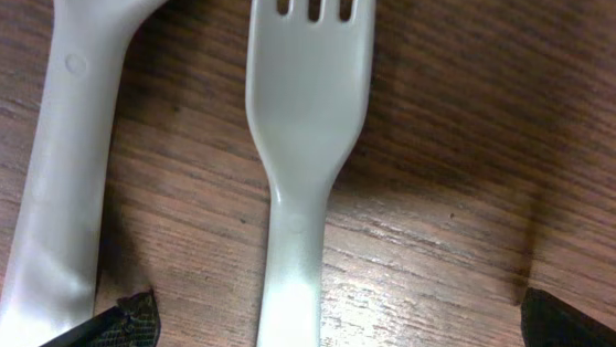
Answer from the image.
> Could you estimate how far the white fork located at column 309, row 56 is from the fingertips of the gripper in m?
About 0.064 m.
